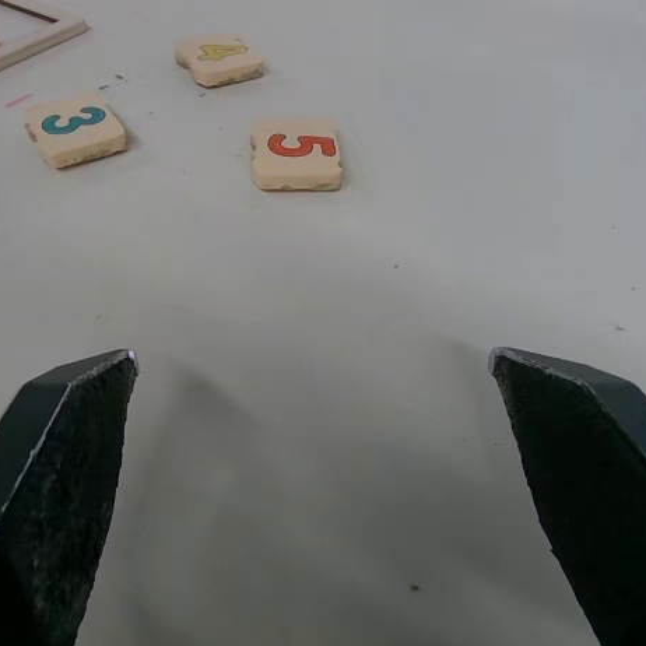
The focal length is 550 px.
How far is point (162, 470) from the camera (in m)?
0.105
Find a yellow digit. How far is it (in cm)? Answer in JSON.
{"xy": [213, 52], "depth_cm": 21.6}
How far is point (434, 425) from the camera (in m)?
0.111
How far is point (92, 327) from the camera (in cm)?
12.9
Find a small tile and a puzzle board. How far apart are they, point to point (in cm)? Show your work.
Small tile: at (73, 132), depth ~ 18.0 cm
Puzzle board: at (24, 27), depth ~ 24.3 cm
Difference across the image ~ 8.4 cm
Depth difference = 24.3 - 18.0 = 6.3 cm
Distance = sqrt(difference across the image**2 + depth difference**2) = sqrt(8.4**2 + 6.3**2) = 10.5 cm
